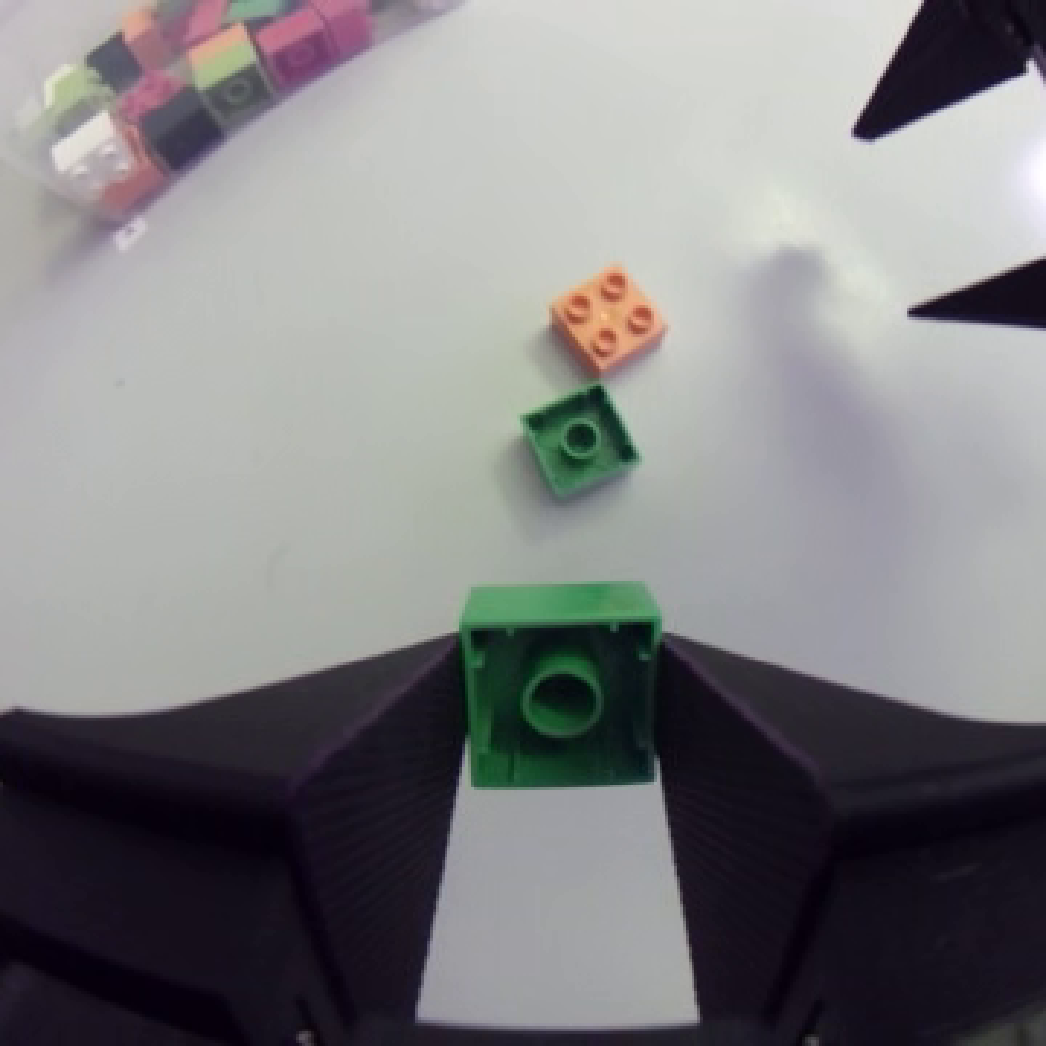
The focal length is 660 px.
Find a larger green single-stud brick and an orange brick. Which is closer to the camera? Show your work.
Larger green single-stud brick: at (559, 640), depth ≈ 10.4 cm
Orange brick: at (608, 321), depth ≈ 23.4 cm
Depths: 10.4 < 23.4
Closer: larger green single-stud brick
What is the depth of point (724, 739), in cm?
6.7
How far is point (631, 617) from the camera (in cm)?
10.0
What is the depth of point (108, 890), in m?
0.03
